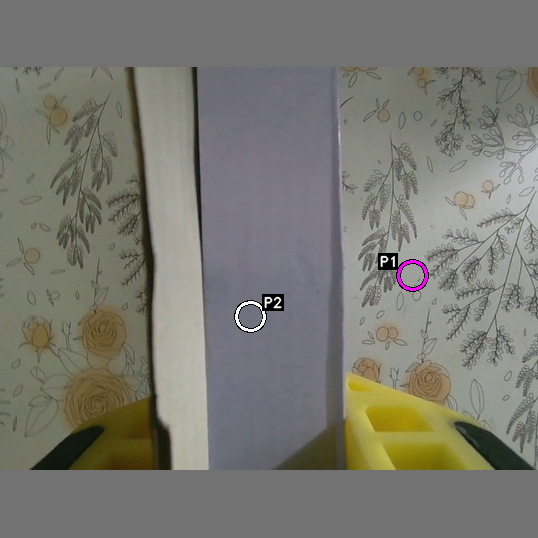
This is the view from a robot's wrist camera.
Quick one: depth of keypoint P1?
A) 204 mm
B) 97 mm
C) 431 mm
A
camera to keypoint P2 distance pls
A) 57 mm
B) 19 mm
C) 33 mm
A
